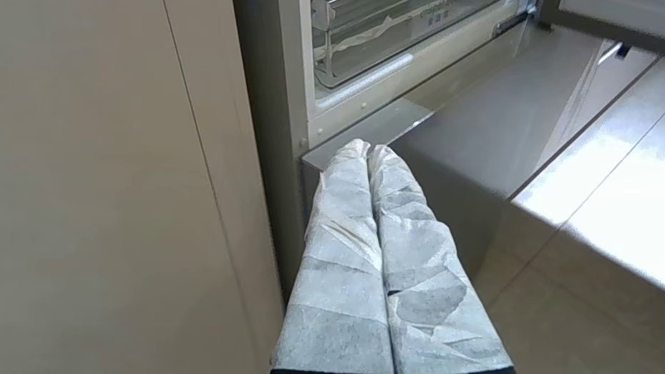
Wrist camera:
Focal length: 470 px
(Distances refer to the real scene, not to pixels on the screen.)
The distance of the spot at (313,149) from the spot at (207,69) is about 8in.
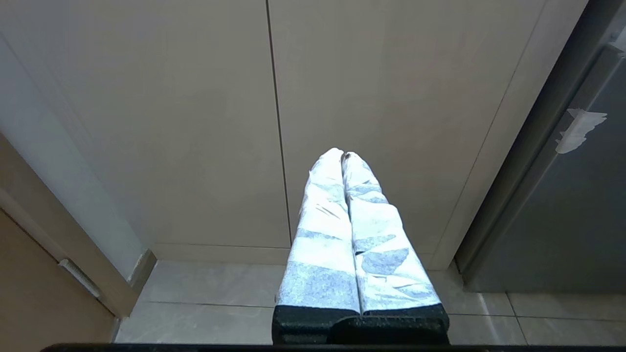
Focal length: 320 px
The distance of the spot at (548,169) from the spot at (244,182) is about 31in.
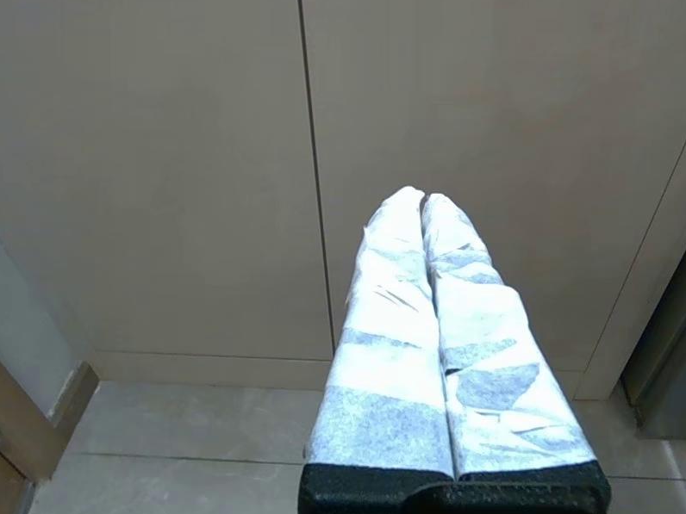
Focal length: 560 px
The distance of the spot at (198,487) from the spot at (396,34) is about 37in.
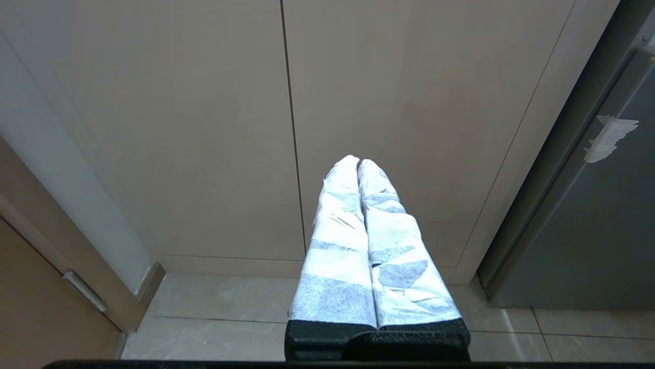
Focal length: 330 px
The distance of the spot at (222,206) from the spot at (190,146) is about 9in.
